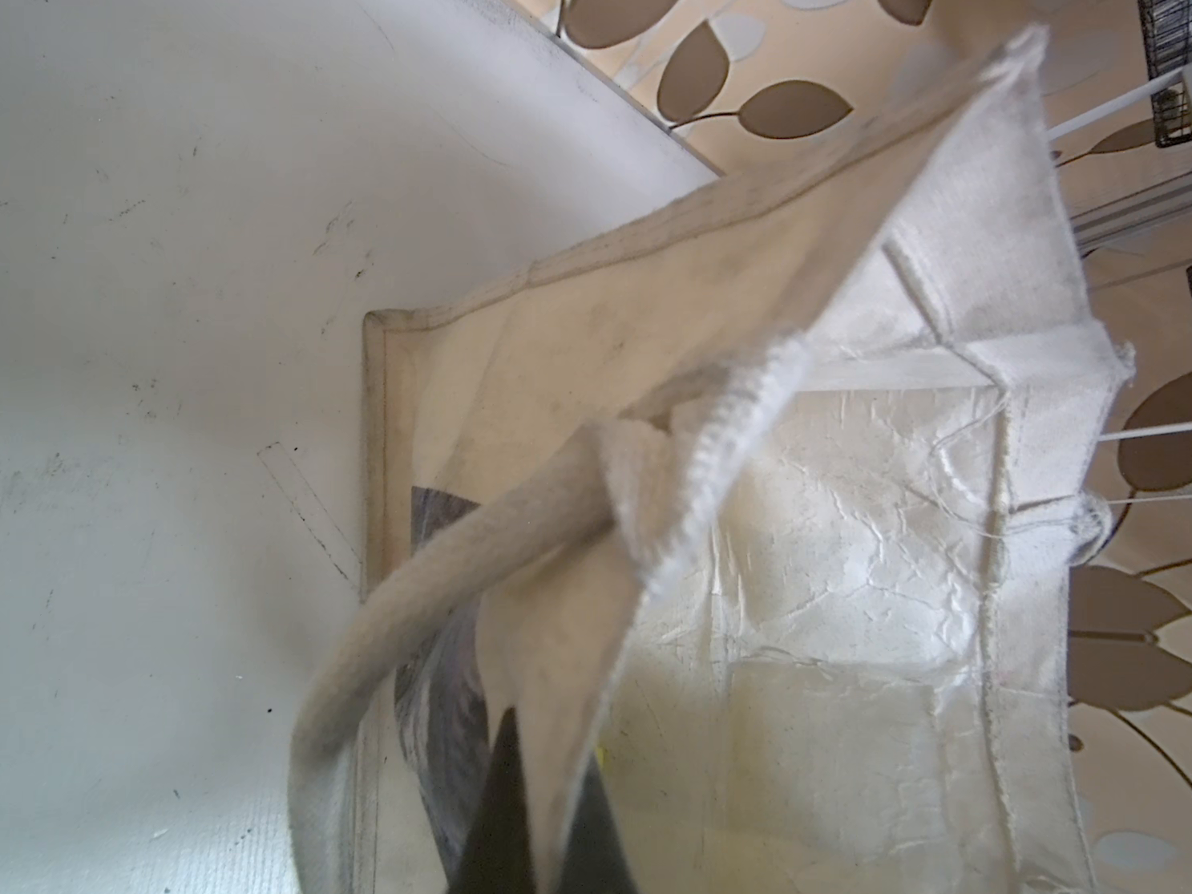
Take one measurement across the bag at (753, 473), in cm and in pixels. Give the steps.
Actual size ≈ 32.8 cm
Edges: (368, 473), (1084, 473)
Apparent size = 1084 − 368 = 716 px
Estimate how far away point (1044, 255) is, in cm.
13.2
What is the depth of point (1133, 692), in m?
0.607
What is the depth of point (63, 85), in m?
0.250
